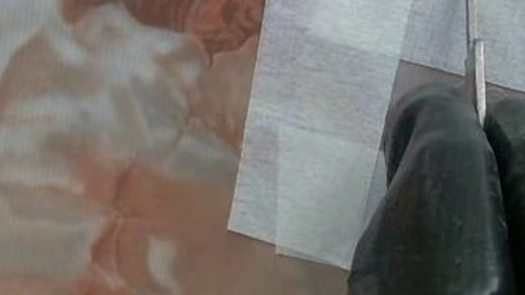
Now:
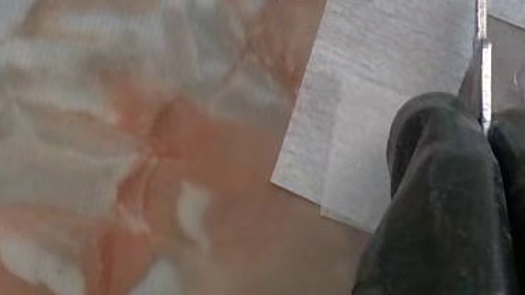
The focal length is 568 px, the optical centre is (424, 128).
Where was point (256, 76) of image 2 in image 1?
[201, 137]
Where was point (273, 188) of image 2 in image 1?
[230, 234]
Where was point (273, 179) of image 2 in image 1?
[229, 227]
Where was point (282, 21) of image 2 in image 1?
[218, 86]
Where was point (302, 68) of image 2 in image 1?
[242, 125]
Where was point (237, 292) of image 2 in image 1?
out of view
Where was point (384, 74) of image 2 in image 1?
[315, 122]
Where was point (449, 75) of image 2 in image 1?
[372, 117]
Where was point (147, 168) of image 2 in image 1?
[115, 229]
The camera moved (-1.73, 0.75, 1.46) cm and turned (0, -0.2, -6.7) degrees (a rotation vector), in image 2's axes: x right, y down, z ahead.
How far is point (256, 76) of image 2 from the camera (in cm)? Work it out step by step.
In image 1: (201, 137)
Lens distortion: small
With the camera's turn undone = (201, 137) rotated by (0, 0.2, 6.7) degrees = (204, 111)
Shift in x = 204 - 256 = -52 px
Pixels from centre = 204 - 424 = -220 px
Depth = (focal length · move right - pixels from centre · move ahead) / shift = (568 · (-1.73) - (-220) · 1.46) / (-52) = (-982.64 - (-321.2)) / (-52) = -661.44 / (-52) = 12.7 cm
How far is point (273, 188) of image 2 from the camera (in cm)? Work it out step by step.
In image 1: (230, 234)
Lens distortion: small
With the camera's turn undone = (230, 234) rotated by (0, 0.2, 6.7) degrees = (221, 211)
Shift in x = 221 - 273 = -52 px
Pixels from centre = 221 - 424 = -203 px
Depth = (focal length · move right - pixels from centre · move ahead) / shift = (568 · (-1.73) - (-203) · 1.46) / (-52) = (-982.64 - (-296.38)) / (-52) = -686.26 / (-52) = 13.2 cm
